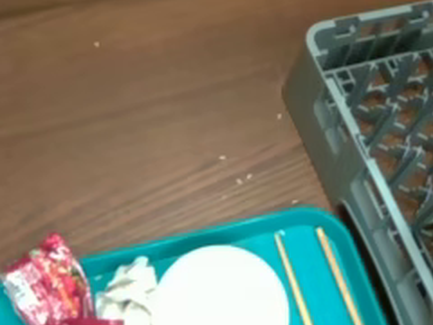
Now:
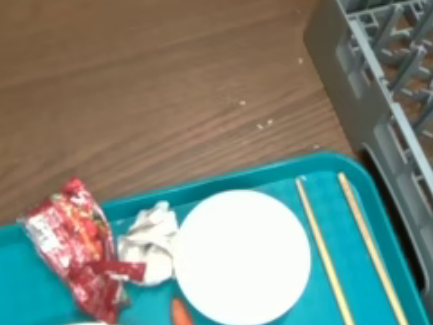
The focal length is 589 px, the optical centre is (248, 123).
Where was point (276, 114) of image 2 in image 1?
[256, 169]
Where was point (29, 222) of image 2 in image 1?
[7, 279]
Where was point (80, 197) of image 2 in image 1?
[58, 253]
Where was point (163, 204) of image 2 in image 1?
[142, 260]
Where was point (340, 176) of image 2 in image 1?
[318, 230]
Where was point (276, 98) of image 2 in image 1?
[256, 153]
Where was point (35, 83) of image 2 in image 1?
[17, 137]
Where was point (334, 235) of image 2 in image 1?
[312, 291]
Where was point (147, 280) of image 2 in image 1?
out of view
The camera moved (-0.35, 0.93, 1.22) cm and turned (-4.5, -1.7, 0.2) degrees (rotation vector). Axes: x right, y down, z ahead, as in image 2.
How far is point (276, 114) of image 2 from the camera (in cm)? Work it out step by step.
In image 1: (256, 169)
Lens distortion: small
Corrected for the turn = (256, 169) rotated by (4.5, 1.7, -0.2) degrees = (274, 123)
Shift in y = 123 - 114 = 9 px, too small to triangulate
Depth: about 63.6 cm
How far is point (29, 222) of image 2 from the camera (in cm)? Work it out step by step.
In image 1: (7, 279)
Lens distortion: small
Corrected for the turn = (7, 279) rotated by (4.5, 1.7, -0.2) degrees = (32, 230)
Shift in y = 230 - 222 = 8 px, too small to triangulate
Depth: about 52.5 cm
